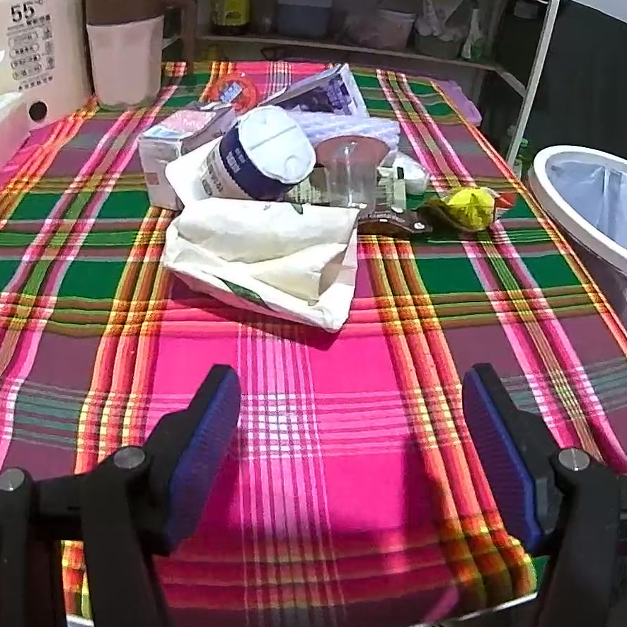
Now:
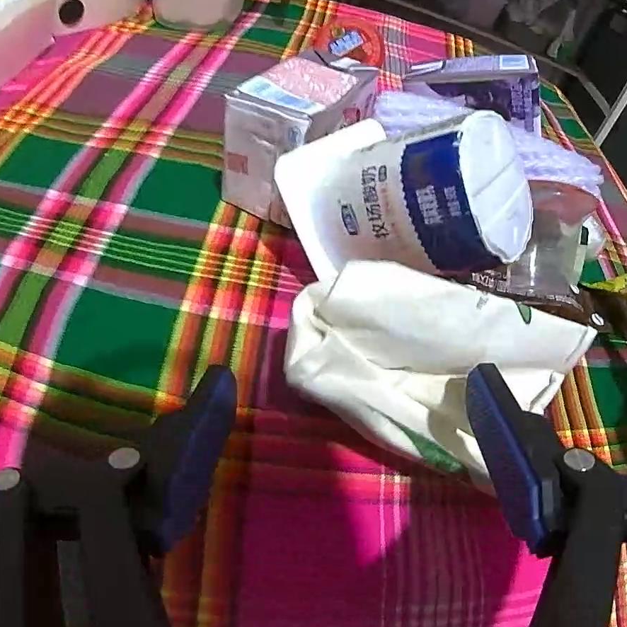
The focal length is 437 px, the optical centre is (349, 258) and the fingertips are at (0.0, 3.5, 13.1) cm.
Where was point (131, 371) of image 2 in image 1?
[100, 293]
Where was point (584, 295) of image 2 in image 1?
[410, 213]
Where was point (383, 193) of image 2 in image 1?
[215, 165]
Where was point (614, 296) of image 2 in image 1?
[432, 208]
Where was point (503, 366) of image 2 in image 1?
[293, 239]
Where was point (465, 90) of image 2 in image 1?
[298, 101]
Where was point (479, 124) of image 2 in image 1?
[257, 116]
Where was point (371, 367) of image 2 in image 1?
[219, 260]
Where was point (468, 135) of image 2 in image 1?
[246, 122]
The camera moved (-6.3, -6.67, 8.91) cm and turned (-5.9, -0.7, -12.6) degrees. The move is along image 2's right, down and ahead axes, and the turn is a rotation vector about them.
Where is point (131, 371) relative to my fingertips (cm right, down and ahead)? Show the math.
In image 1: (100, 293)
Lens distortion: too large to triangulate
Estimated depth: about 11.8 cm
Right of the camera: about -6.6 cm
Down from the camera: about 3.5 cm
Offset = (right, down, depth) - fingertips = (-6.6, 3.5, 11.8) - (0.0, 3.5, 13.1) = (-6.6, 0.0, -1.3) cm
Between the fingers? no
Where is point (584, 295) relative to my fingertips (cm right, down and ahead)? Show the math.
In image 1: (410, 213)
Lens distortion: too large to triangulate
Estimated depth: about 19.2 cm
Right of the camera: about 11.6 cm
Down from the camera: about 1.8 cm
Offset = (right, down, depth) - fingertips = (11.6, 1.8, 19.2) - (0.0, 3.5, 13.1) = (11.6, -1.7, 6.1) cm
Between the fingers? no
